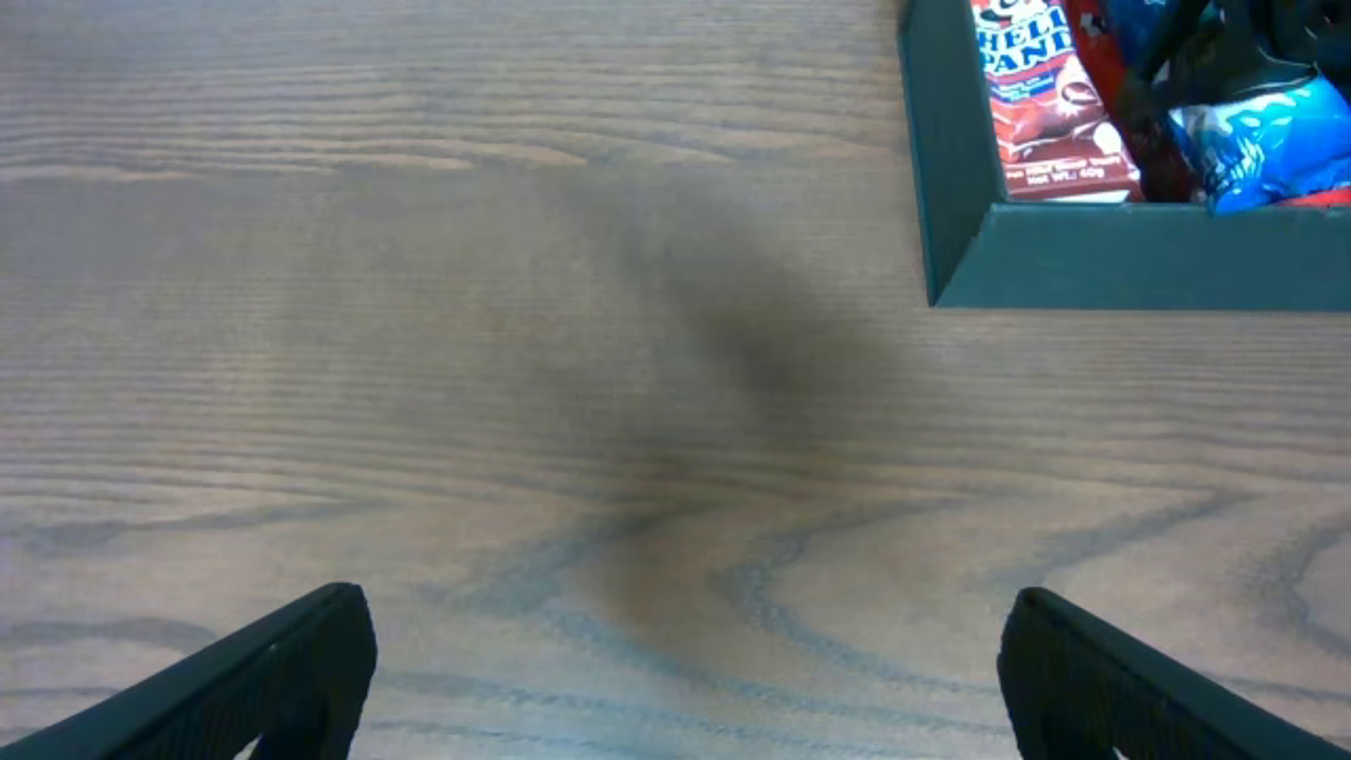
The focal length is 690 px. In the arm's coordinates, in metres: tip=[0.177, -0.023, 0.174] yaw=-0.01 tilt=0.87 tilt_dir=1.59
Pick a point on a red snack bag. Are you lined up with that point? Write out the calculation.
Red snack bag: at (1062, 150)
Where the gripper would land, going straight down: (695, 660)
Gap right in the picture ~ 0.155 m
Gap up in the picture ~ 0.197 m
Picture right, in the arm's axes = (cos(yaw), sin(yaw)) = (cos(-0.01), sin(-0.01)) = (1.000, -0.010)
Picture up, in the arm's axes = (-sin(yaw), cos(yaw)) = (0.010, 1.000)
Move = gap right * picture right + gap up * picture up = 0.155 * (1.000, -0.010) + 0.197 * (0.010, 1.000) = (0.157, 0.195) m
Target = tip + move = (0.177, -0.023) + (0.157, 0.195) = (0.334, 0.172) m
Length of the move = sqrt(0.157**2 + 0.195**2) = 0.250 m
Lined up (within 0.02 m)? 0.250 >= 0.02, so no
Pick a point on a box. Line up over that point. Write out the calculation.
Box: at (1035, 254)
Where the gripper would land, going straight down: (695, 660)
Gap right in the picture ~ 0.138 m
Gap up in the picture ~ 0.150 m
Picture right, in the arm's axes = (cos(yaw), sin(yaw)) = (cos(-0.01), sin(-0.01)) = (1.000, -0.010)
Picture up, in the arm's axes = (-sin(yaw), cos(yaw)) = (0.010, 1.000)
Move = gap right * picture right + gap up * picture up = 0.138 * (1.000, -0.010) + 0.150 * (0.010, 1.000) = (0.140, 0.149) m
Target = tip + move = (0.177, -0.023) + (0.140, 0.149) = (0.317, 0.126) m
Length of the move = sqrt(0.140**2 + 0.149**2) = 0.204 m
Already lined up (within 0.02 m)? 0.204 >= 0.02, so no
